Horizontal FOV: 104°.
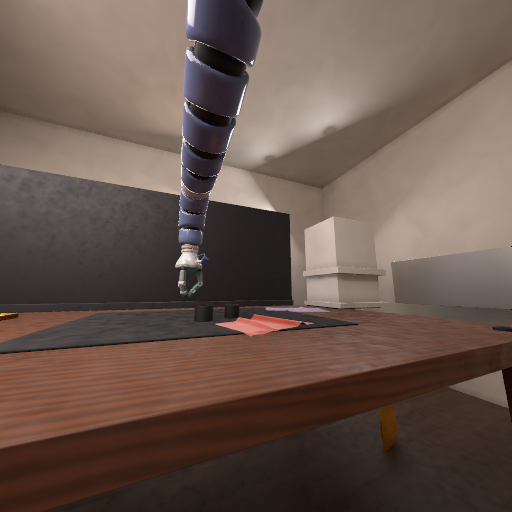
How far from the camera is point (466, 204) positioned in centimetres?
173.0

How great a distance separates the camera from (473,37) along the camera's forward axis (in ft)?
4.629

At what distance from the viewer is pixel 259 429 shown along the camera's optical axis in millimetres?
213

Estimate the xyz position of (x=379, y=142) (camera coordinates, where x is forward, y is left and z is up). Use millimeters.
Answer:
(2411, -1490, 1370)

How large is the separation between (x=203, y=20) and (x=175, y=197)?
1.195 metres

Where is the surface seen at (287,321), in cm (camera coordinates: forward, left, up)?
(63.4, -10.0, -20.8)

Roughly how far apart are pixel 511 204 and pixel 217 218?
2197mm

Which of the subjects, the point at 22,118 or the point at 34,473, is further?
the point at 22,118

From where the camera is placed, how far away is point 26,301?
3.300 feet

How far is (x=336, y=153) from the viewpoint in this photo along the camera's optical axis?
8.552ft

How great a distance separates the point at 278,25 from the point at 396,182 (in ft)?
6.200

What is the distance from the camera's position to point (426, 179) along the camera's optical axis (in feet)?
6.644

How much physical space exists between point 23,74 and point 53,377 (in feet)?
9.042

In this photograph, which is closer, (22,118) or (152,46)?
(152,46)

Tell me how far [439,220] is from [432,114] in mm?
1097

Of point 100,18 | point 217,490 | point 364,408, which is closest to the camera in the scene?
point 364,408

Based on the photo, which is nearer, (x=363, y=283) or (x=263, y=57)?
(x=363, y=283)

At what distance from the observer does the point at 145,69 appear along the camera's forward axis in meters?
1.625

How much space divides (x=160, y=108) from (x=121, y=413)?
2537 millimetres

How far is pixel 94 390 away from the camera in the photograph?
22.4cm

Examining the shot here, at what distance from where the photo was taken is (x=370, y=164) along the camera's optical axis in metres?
2.639

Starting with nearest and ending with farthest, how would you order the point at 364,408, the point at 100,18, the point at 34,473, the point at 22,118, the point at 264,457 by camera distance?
the point at 34,473 < the point at 364,408 < the point at 264,457 < the point at 100,18 < the point at 22,118

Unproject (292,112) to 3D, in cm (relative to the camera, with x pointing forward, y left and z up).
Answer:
(201.0, -36.7, 144.4)
